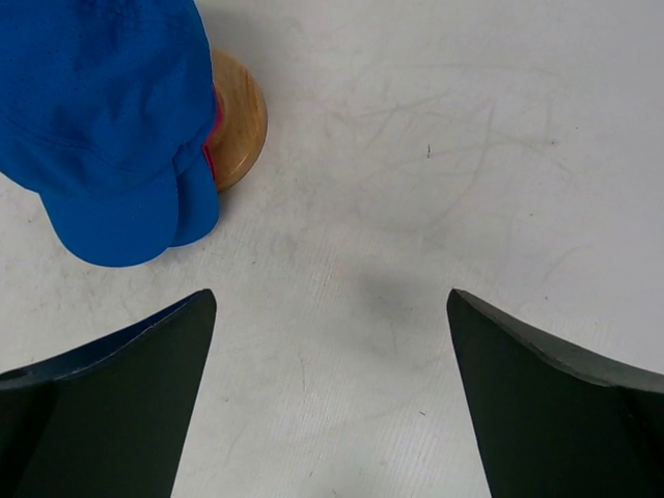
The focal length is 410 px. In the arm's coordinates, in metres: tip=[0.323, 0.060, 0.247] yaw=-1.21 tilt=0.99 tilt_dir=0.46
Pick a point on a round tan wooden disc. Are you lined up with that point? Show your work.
Round tan wooden disc: at (236, 144)
Where the gripper would land if lowered straight down: (371, 297)
Gap right in the picture ≈ -0.128 m
Gap up in the picture ≈ 0.148 m
Picture right, in the arm's axes = (cos(yaw), sin(yaw)) = (cos(-1.21), sin(-1.21)) = (0.353, -0.936)
Picture up, in the arm's axes = (-sin(yaw), cos(yaw)) = (0.936, 0.353)
Move = gap right × picture right + gap up × picture up = -0.128 × (0.353, -0.936) + 0.148 × (0.936, 0.353) = (0.093, 0.172) m
Goal = tip + move = (0.323, 0.060) + (0.093, 0.172) = (0.416, 0.232) m
Distance to move = √(0.093² + 0.172²) = 0.196 m
Lined up (within 0.02 m)? 0.196 ≥ 0.02, so no
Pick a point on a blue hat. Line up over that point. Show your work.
Blue hat: at (109, 109)
Where the gripper would land if lowered straight down: (371, 297)
Gap right in the picture ≈ -0.136 m
Gap up in the picture ≈ 0.109 m
Picture right, in the arm's axes = (cos(yaw), sin(yaw)) = (cos(-1.21), sin(-1.21)) = (0.353, -0.936)
Picture up, in the arm's axes = (-sin(yaw), cos(yaw)) = (0.936, 0.353)
Move = gap right × picture right + gap up × picture up = -0.136 × (0.353, -0.936) + 0.109 × (0.936, 0.353) = (0.054, 0.166) m
Goal = tip + move = (0.323, 0.060) + (0.054, 0.166) = (0.377, 0.226) m
Distance to move = √(0.054² + 0.166²) = 0.175 m
Already lined up (within 0.02 m)? 0.175 ≥ 0.02, so no
